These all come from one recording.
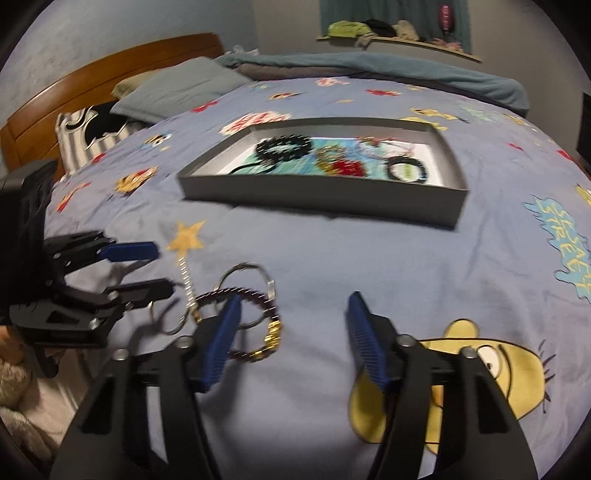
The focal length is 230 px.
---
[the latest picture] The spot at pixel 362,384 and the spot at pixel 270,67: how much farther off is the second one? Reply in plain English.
The spot at pixel 270,67 is 35.9 inches farther back.

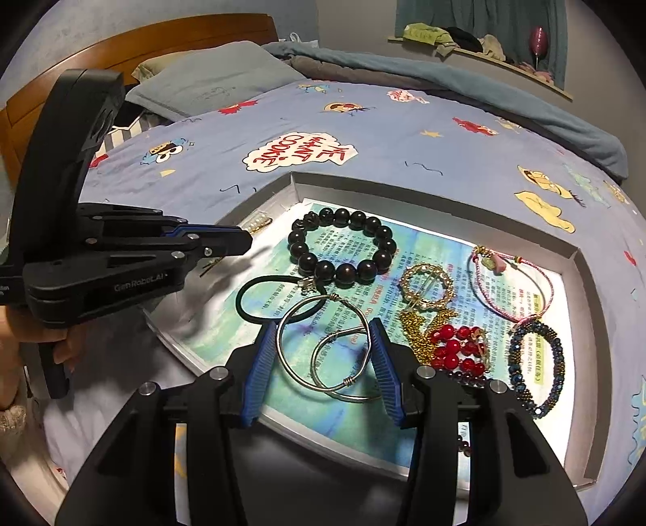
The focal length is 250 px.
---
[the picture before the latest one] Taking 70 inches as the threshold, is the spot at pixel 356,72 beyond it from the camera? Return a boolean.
false

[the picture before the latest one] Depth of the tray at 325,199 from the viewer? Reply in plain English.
The tray at 325,199 sits about 7.2 inches away.

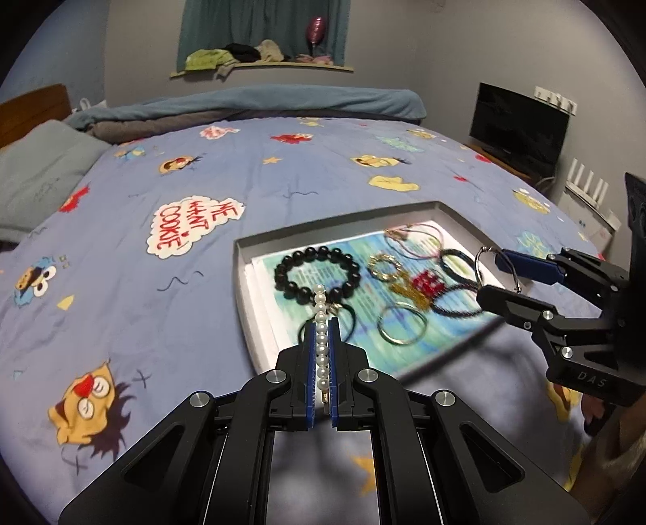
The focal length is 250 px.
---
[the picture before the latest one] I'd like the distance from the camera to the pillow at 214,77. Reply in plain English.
It's 24.9 inches away.

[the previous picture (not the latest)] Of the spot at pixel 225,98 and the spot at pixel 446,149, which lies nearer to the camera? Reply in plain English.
That's the spot at pixel 446,149.

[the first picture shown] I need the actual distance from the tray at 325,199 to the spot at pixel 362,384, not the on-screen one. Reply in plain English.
It comes to 5.4 inches.

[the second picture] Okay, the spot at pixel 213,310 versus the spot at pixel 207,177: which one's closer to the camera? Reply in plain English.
The spot at pixel 213,310 sits closer.

